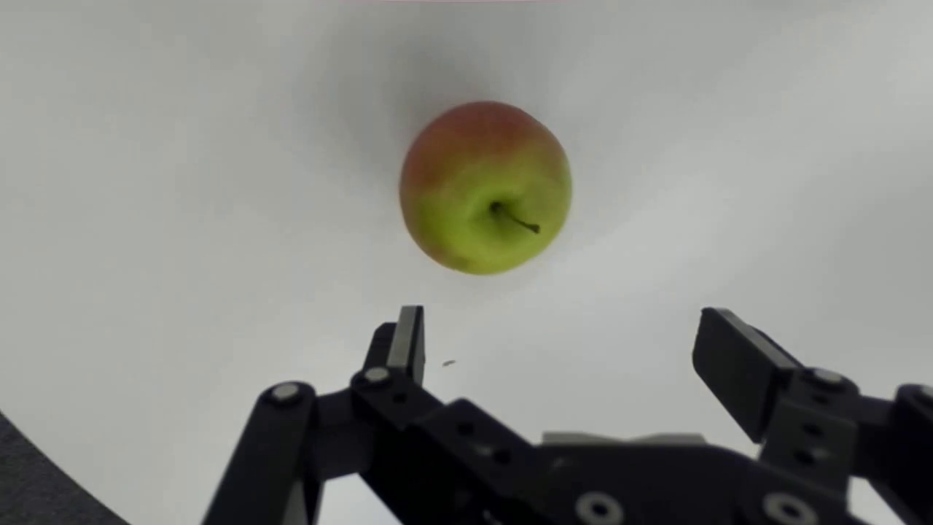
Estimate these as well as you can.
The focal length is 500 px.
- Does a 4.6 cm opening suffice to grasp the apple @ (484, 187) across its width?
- no
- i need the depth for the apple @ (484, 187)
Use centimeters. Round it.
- roughly 17 cm
